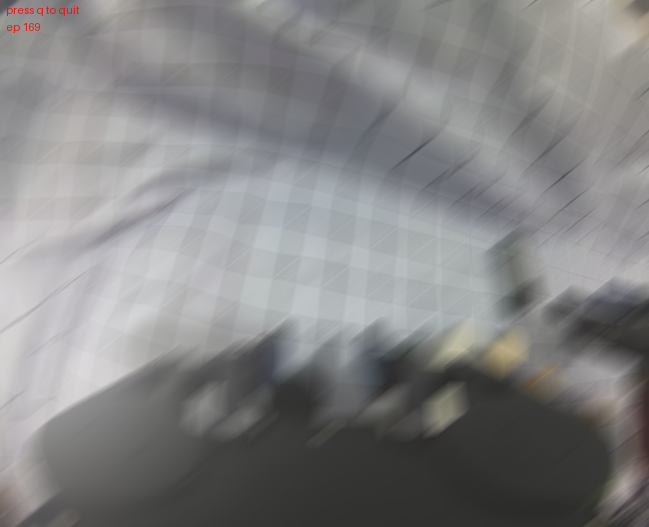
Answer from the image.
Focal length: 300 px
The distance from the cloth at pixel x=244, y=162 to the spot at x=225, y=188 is 2.3 centimetres.
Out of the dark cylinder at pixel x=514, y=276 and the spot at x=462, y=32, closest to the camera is the spot at x=462, y=32.
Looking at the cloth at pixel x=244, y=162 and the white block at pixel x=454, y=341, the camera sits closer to the white block.
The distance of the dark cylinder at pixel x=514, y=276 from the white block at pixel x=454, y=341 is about 11.9 centimetres.
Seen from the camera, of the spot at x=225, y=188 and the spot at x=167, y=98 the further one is the spot at x=225, y=188.
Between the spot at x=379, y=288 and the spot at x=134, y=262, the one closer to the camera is the spot at x=134, y=262.
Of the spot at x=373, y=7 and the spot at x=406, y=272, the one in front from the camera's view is the spot at x=373, y=7.
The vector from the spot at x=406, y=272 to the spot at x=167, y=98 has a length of 20.6 centimetres.
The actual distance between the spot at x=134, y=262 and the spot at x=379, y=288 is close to 16.4 centimetres.
